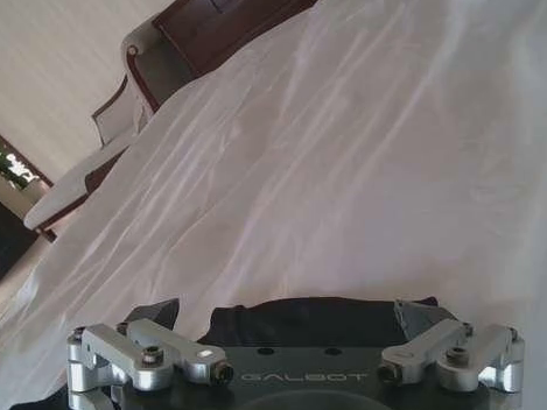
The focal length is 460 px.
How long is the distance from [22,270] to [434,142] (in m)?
4.696

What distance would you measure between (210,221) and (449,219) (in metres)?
0.285

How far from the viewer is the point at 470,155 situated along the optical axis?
341 millimetres

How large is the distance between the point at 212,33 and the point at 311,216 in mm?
2675

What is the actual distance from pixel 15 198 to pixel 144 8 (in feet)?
8.998

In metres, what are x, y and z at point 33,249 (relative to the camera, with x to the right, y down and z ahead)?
(-2.449, 0.459, 4.594)

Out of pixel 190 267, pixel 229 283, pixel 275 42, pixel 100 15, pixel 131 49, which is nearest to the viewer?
pixel 229 283

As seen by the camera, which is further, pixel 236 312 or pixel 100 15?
pixel 100 15

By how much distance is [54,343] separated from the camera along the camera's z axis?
553 mm

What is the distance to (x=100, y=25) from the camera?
3.349m

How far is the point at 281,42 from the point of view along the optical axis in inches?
41.01

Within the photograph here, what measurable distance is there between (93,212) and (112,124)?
117.09 inches

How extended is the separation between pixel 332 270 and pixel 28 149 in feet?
14.606

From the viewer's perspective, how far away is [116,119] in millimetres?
3640

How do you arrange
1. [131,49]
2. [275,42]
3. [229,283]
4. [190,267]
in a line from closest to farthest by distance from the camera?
[229,283]
[190,267]
[275,42]
[131,49]

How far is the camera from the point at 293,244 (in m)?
0.384

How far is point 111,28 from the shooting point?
3.357m

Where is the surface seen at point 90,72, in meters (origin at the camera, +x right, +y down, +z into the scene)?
(-1.455, -1.054, 3.589)

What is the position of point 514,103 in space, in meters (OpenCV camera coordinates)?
(0.184, -0.078, 0.348)

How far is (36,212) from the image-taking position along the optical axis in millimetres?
3566

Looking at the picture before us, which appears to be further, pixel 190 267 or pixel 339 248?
pixel 190 267

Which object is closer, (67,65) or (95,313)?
(95,313)

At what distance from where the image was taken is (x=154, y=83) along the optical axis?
286.5cm
